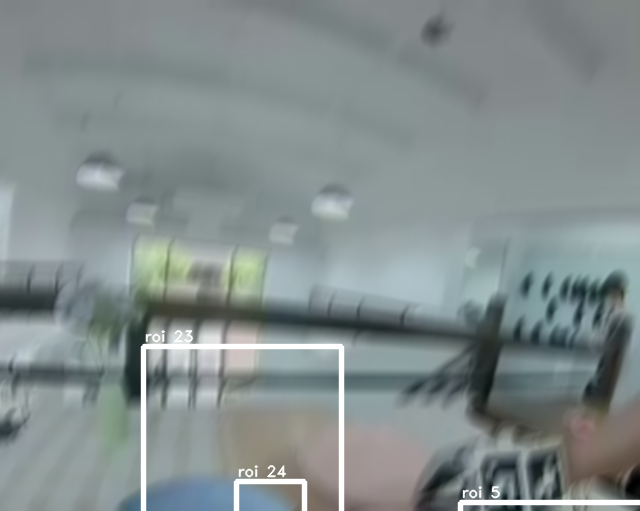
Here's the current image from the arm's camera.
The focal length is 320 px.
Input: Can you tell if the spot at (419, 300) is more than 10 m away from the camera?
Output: no
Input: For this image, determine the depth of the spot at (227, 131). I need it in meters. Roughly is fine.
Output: roughly 4.5 m
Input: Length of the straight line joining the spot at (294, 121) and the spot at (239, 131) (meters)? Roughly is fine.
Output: roughly 0.8 m
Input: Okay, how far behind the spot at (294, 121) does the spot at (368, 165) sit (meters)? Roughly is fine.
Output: roughly 0.7 m
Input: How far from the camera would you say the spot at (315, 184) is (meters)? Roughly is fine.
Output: roughly 5.5 m
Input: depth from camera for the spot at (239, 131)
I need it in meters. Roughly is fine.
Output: roughly 4.5 m
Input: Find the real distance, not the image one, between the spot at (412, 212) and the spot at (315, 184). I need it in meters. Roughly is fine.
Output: roughly 1.8 m
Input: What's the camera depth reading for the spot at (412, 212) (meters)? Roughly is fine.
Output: roughly 4.4 m
